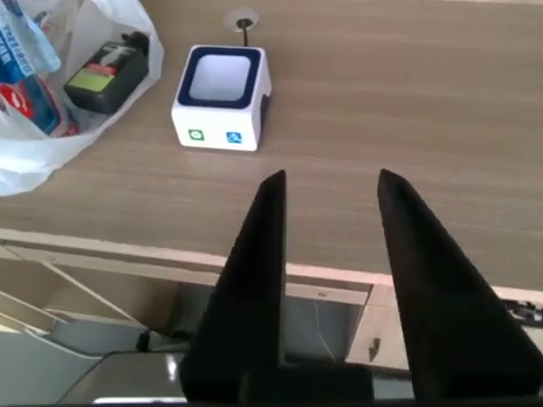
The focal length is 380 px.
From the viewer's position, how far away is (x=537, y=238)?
0.386 meters

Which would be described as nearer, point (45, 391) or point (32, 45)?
point (32, 45)

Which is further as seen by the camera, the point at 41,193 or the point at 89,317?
the point at 89,317

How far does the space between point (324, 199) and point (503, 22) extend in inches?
17.51

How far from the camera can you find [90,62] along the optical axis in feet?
1.727

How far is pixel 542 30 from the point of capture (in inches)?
22.22

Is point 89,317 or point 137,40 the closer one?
point 137,40

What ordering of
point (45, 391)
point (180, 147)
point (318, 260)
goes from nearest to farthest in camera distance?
point (318, 260) → point (180, 147) → point (45, 391)

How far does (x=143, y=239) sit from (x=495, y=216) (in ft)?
1.255

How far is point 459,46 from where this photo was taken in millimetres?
557

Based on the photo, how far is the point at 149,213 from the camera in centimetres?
43.5

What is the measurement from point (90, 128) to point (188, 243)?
0.223 meters

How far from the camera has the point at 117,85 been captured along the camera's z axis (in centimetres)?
51.4

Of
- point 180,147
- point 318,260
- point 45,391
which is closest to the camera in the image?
point 318,260

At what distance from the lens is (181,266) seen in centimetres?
49.6

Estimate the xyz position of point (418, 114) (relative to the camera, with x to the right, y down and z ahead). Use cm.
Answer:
(19.3, -11.7, 48.8)

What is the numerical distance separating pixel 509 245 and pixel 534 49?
0.346 metres

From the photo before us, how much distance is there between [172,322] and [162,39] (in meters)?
0.755

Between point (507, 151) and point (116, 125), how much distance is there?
19.42 inches

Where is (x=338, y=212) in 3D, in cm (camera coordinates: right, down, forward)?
(7.5, 1.0, 41.9)

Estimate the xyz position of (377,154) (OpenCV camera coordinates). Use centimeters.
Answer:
(12.9, -5.9, 45.7)

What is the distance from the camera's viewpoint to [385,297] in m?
0.450

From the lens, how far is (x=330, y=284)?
16.95 inches
